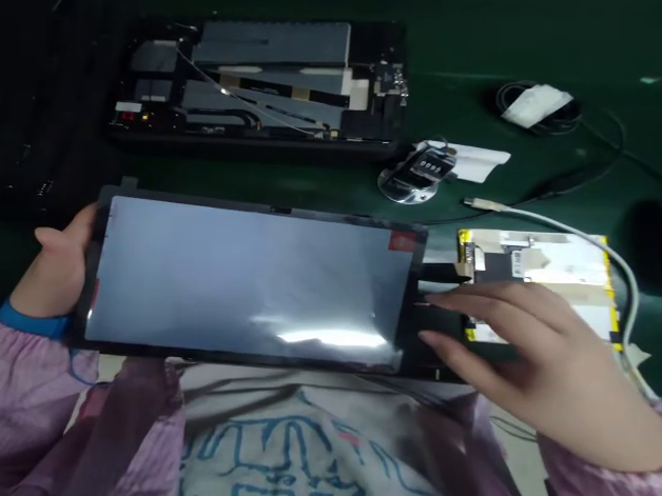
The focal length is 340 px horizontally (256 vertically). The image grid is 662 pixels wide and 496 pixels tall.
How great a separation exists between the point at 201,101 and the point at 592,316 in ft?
1.37

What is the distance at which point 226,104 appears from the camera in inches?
10.80

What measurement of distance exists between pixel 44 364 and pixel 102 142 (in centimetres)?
23.6

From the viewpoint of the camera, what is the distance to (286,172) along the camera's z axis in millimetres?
312

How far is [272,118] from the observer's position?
0.28 meters

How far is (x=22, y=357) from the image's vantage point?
18.9cm

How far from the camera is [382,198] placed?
35.4cm

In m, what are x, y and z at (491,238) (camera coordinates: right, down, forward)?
(0.137, -0.012, 0.358)

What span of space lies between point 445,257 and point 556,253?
9.5 cm

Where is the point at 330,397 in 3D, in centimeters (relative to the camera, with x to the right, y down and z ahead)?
(-0.3, 18.2, 33.5)

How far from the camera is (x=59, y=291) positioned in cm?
18.3

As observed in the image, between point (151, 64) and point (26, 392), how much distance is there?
1.182ft

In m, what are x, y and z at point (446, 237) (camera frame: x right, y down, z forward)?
(0.100, -0.013, 0.355)

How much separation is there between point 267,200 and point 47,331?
23.4cm

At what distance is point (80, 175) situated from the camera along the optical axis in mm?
231

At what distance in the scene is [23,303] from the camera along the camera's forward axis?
0.18 metres

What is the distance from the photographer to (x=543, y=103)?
37.8 cm
